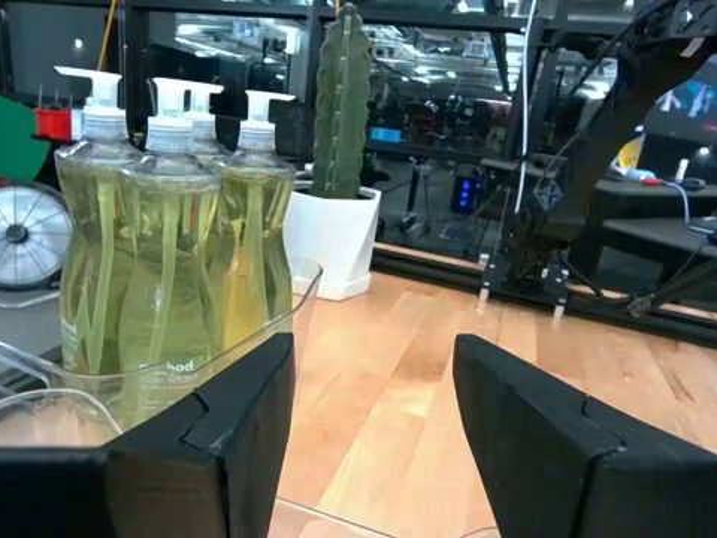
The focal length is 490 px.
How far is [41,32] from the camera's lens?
12.554 feet

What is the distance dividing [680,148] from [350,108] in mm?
1326

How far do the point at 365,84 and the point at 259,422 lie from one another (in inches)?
24.34

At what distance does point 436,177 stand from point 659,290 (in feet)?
10.173

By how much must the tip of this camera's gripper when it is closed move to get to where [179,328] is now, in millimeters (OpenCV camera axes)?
(-127, 21, 217)

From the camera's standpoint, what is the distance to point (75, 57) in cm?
386.4

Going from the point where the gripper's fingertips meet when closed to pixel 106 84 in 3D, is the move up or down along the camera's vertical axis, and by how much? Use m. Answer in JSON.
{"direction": "up", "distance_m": 0.146}

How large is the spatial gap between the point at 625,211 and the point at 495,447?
1.346 metres

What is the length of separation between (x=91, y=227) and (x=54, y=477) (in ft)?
1.071

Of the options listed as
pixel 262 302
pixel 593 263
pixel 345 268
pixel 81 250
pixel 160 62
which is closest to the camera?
pixel 81 250

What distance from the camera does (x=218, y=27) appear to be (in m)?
3.857

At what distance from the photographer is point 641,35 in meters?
0.523

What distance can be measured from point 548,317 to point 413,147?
3264 millimetres

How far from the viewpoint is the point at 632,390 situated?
21.03 inches

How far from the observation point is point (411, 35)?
373.0 cm

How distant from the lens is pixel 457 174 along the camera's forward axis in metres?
3.636

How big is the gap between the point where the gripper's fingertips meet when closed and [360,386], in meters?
0.371

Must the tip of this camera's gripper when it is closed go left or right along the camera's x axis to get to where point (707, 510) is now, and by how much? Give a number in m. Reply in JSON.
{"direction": "right", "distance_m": 0.026}

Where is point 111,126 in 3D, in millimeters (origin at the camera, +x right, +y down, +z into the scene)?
(-166, -96, 316)

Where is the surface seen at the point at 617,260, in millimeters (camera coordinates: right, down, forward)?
(632, -20, 1212)

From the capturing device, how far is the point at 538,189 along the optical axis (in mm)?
695

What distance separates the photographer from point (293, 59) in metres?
3.854

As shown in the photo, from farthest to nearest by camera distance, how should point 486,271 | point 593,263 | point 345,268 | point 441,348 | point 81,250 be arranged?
point 593,263 → point 486,271 → point 345,268 → point 441,348 → point 81,250

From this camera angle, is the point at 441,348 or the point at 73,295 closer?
the point at 73,295

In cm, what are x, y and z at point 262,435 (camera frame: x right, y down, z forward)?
(-1.6, 2.7, 7.8)

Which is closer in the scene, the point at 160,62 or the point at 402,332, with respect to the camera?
the point at 402,332

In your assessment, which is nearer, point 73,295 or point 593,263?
point 73,295
